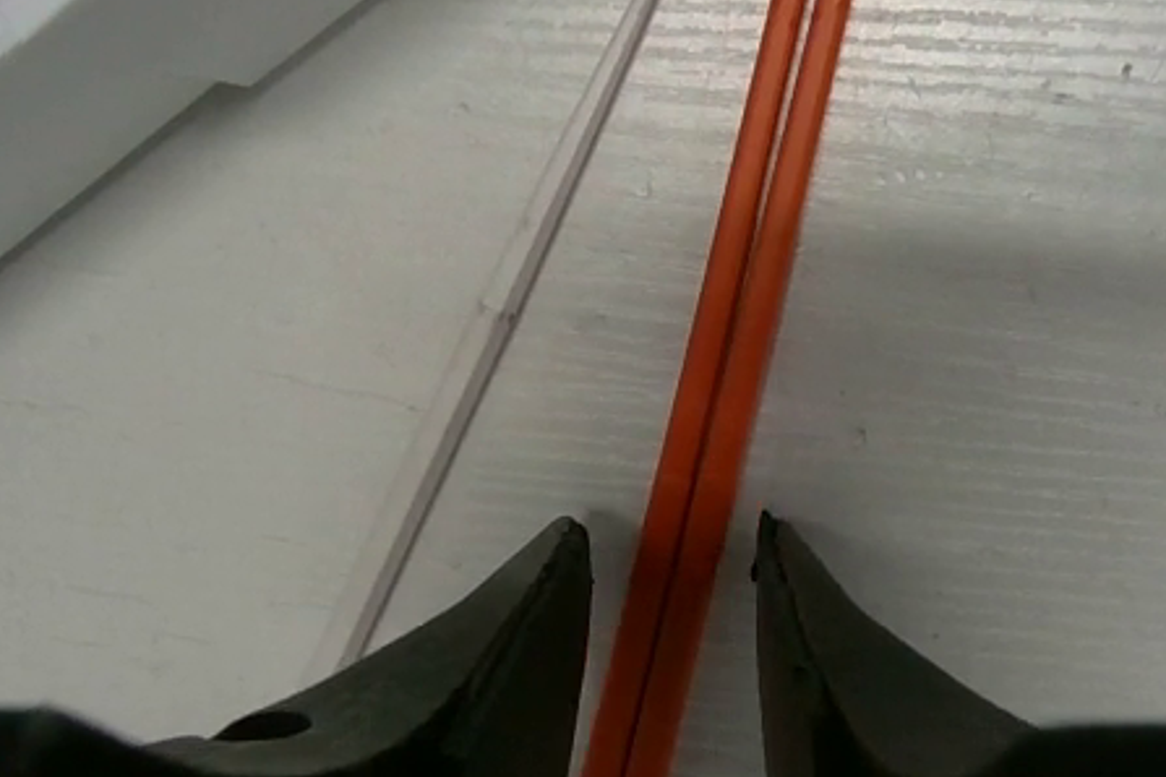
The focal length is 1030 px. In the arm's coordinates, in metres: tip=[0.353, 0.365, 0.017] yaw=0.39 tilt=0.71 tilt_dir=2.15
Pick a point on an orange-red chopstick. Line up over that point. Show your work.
Orange-red chopstick: pixel (781, 220)
Going straight down, the gripper lands at: (674, 543)
Offset right in the picture ≈ 0.015 m
Offset up in the picture ≈ 0.047 m
Picture right, in the arm's axes = (cos(yaw), sin(yaw)) = (cos(0.39), sin(0.39)) = (0.925, 0.380)
Picture up, in the arm's axes = (-sin(yaw), cos(yaw)) = (-0.380, 0.925)
Move = offset right × picture right + offset up × picture up = 0.015 × (0.925, 0.380) + 0.047 × (-0.380, 0.925) = (-0.004, 0.049) m
Target = tip + move = (0.353, 0.365) + (-0.004, 0.049) = (0.349, 0.414) m
Distance to move = √((-0.004)² + 0.049²) = 0.049 m
Lined up before moving (within 0.02 m)? 0.049 ≥ 0.02, so no
